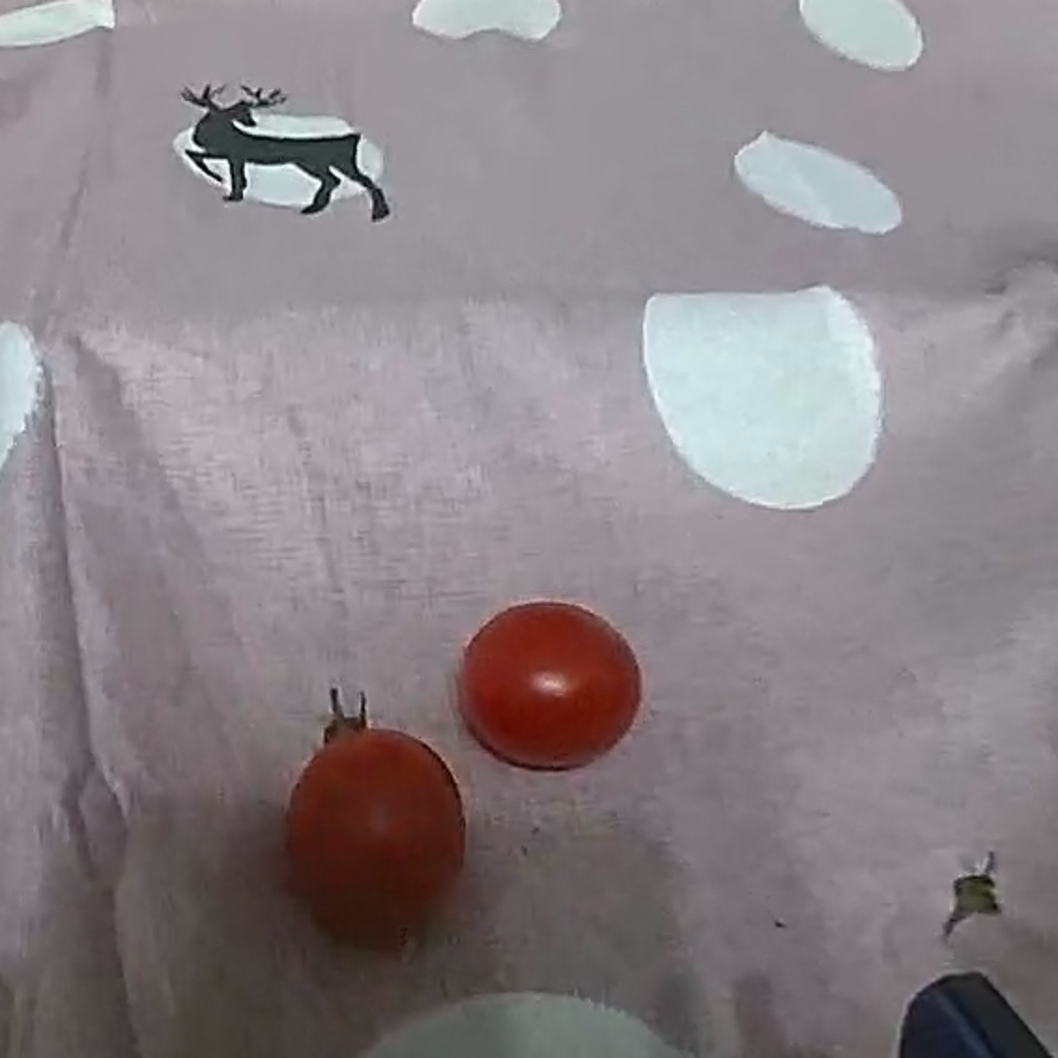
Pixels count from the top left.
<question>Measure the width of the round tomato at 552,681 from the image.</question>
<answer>0.031m.</answer>
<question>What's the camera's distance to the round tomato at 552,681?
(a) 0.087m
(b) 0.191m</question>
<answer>(b)</answer>
